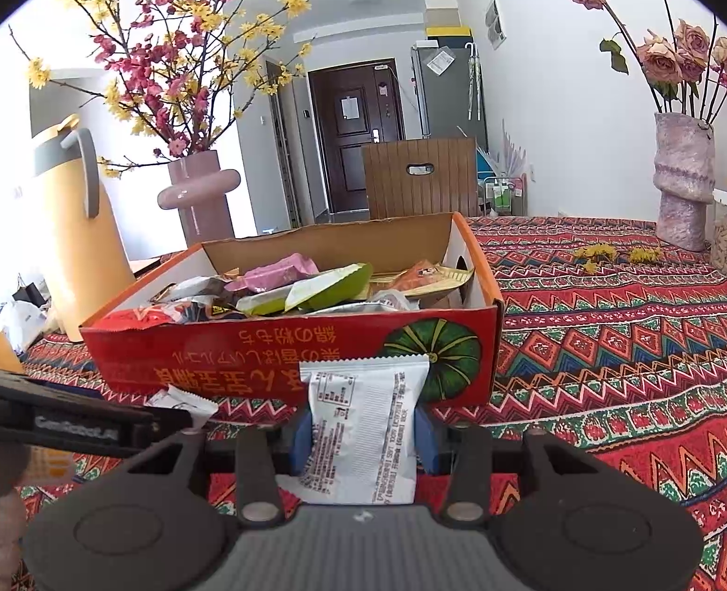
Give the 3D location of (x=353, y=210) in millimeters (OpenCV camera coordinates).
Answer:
(-145, -1209, 4827)

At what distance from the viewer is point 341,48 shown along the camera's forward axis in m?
3.696

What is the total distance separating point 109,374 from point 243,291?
15.6 cm

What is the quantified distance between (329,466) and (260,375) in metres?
0.104

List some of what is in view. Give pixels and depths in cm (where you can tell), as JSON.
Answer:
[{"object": "pink vase", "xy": [200, 195], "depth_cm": 49.5}, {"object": "red cardboard box", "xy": [223, 355], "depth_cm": 20.4}, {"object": "textured vase", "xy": [682, 177]}, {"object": "yellow jug", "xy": [78, 233], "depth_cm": 33.5}]

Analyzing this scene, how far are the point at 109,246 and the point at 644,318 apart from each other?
637 millimetres

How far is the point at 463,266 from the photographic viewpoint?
0.293 metres

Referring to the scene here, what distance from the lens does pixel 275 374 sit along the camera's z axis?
20.6 centimetres

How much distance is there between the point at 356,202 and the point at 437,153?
3802 mm

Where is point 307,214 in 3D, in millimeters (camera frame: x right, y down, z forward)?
(-649, -944, 3948)

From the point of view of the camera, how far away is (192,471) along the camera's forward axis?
0.212 ft

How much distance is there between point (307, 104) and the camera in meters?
4.052

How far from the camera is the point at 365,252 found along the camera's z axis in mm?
399

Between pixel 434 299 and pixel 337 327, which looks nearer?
pixel 337 327

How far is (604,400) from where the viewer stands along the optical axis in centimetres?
17.8

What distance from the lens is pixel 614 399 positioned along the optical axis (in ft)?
0.577

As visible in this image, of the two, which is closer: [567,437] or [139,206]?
[567,437]

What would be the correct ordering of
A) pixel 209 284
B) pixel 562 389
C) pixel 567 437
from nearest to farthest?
1. pixel 567 437
2. pixel 562 389
3. pixel 209 284
